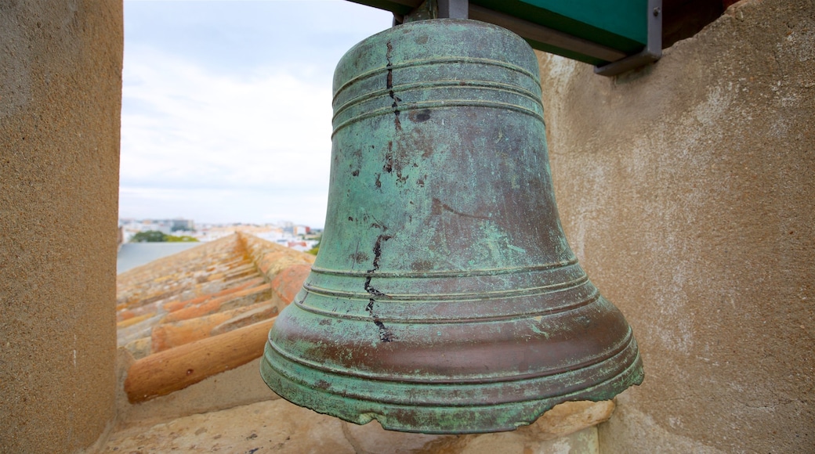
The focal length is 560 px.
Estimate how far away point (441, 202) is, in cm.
82.3
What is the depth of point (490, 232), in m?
0.821
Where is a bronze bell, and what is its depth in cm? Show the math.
Pixel: (443, 250)
Opposite edges: (430, 22), (456, 432)
Size in the image = √((456 − 430)² + (432 − 22)²) = 411 px
True size ≈ 60.0 cm
Depth = focal length × true size / size in the image = 560 × 60.0 / 411 = 81.8 cm
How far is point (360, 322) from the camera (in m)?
0.767
